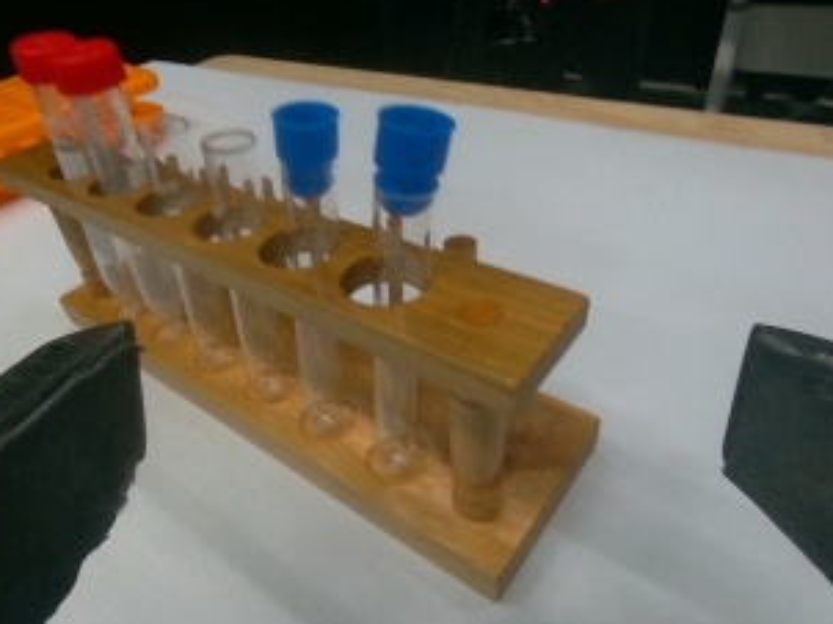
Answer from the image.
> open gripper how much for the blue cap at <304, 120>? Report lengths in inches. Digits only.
0.6
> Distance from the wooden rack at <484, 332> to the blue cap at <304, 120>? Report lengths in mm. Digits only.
68
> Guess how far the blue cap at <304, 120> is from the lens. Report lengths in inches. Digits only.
5.8
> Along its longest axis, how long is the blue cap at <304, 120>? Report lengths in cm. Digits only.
2.2
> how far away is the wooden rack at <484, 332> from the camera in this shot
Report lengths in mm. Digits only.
129
